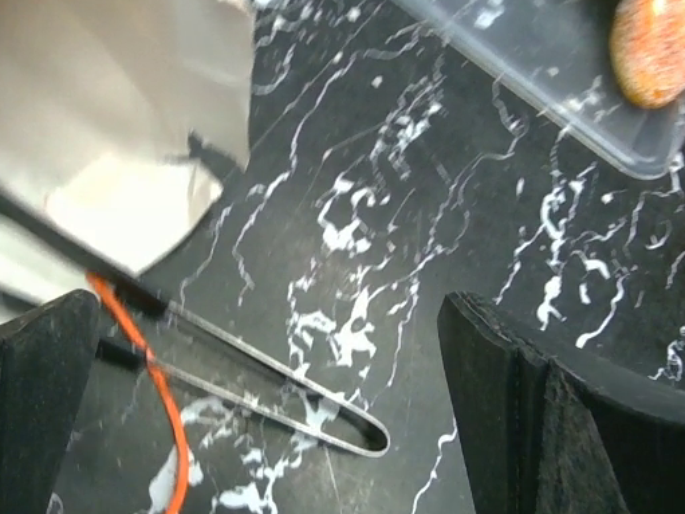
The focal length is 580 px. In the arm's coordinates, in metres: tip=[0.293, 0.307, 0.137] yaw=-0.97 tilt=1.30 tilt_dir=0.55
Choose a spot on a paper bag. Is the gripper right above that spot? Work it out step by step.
Paper bag: pixel (91, 132)
Spot straight below the gripper: (222, 383)
Offset right in the image ≈ -0.069 m
Offset up in the image ≈ 0.118 m
Image right, in the arm's axes = (cos(yaw), sin(yaw)) = (cos(-0.97), sin(-0.97)) = (0.565, -0.825)
Image up, in the arm's axes = (-sin(yaw), cos(yaw)) = (0.825, 0.565)
Move = offset right × image right + offset up × image up = -0.069 × (0.565, -0.825) + 0.118 × (0.825, 0.565) = (0.058, 0.124) m
Target = tip + move = (0.293, 0.307) + (0.058, 0.124) = (0.351, 0.431) m
Distance to move = √(0.058² + 0.124²) = 0.137 m
Lined up (within 0.02 m)? 0.137 ≥ 0.02, so no
